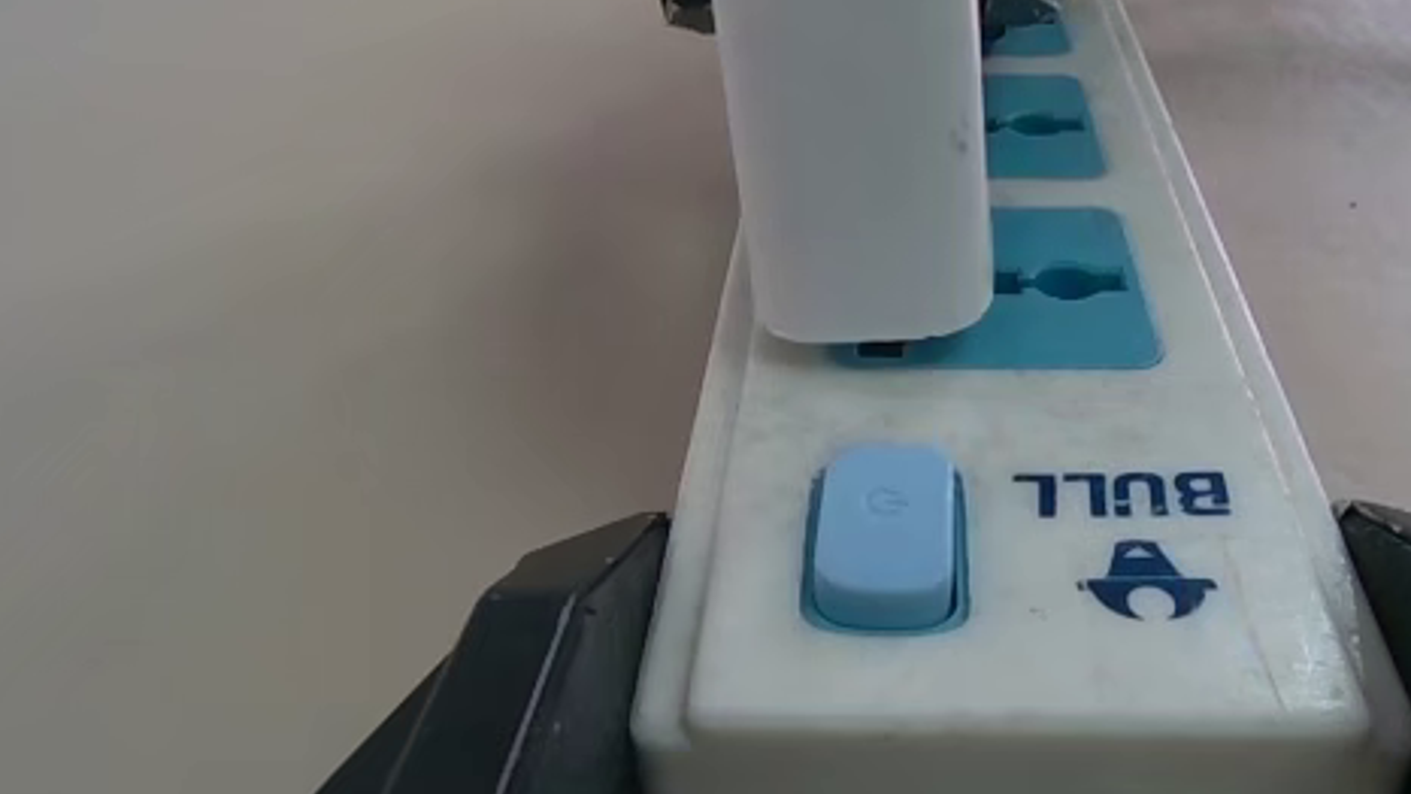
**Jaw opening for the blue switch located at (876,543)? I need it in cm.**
1.2 cm

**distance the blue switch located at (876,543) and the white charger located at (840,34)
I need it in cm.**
4.1 cm

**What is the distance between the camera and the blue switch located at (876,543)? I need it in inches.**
3.7 in

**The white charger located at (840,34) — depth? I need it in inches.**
3.8 in

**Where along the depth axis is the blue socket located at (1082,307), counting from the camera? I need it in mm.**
124 mm

